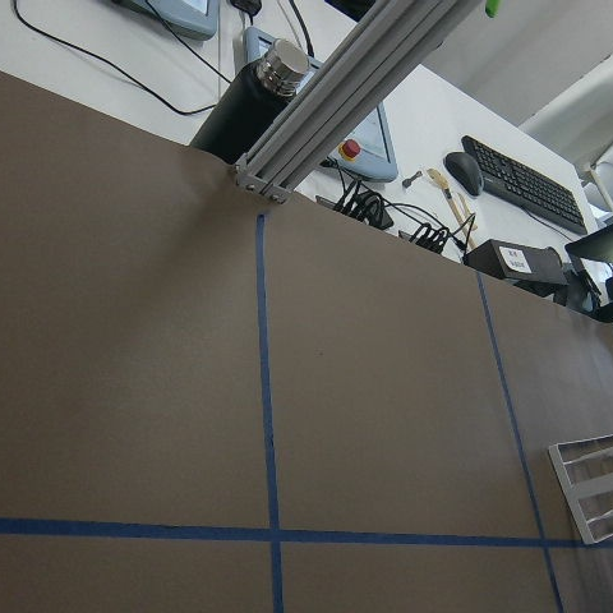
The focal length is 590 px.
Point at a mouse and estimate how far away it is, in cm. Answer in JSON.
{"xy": [462, 166], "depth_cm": 123.4}
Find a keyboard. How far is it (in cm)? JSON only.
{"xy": [514, 181], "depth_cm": 138.5}
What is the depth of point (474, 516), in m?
0.67
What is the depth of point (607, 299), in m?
1.43
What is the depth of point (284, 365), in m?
0.60
